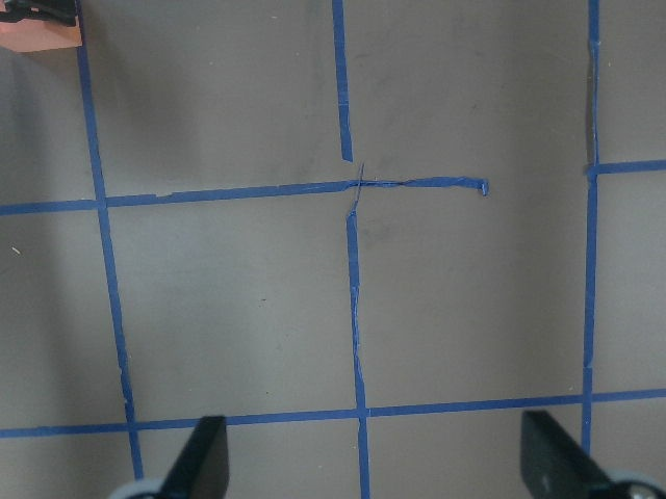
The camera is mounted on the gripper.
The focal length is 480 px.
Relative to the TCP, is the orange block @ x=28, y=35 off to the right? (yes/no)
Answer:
No
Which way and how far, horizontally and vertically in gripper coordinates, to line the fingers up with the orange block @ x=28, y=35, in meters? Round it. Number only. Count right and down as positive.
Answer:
-0.28, -0.21
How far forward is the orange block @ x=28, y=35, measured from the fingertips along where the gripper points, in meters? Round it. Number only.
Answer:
0.27
